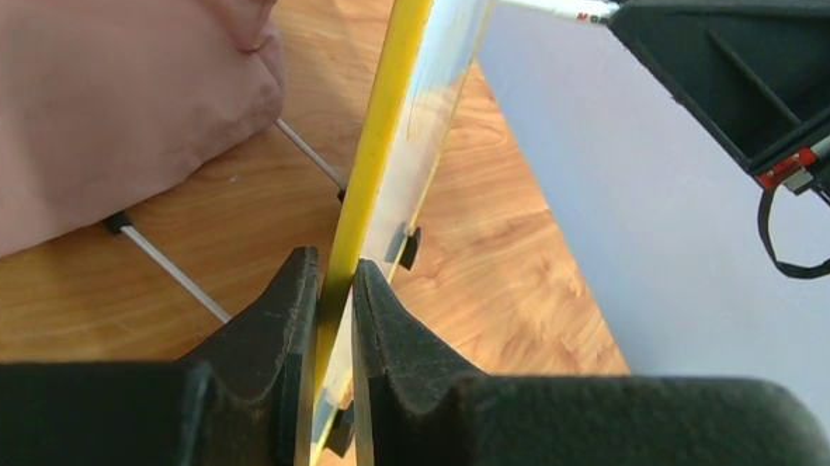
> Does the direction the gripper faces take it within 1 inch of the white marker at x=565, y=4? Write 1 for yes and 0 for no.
0
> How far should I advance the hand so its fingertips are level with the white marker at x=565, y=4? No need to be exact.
5 inches.
